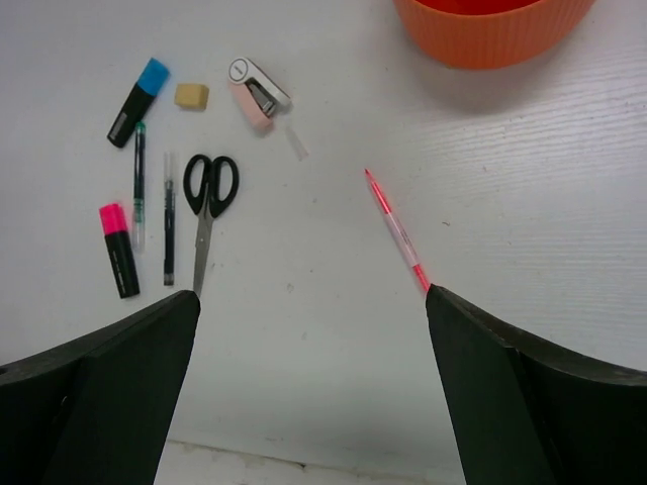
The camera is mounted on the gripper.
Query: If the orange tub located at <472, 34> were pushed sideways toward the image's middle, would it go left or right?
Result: Left
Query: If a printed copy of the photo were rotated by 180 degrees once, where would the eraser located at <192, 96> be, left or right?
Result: Right
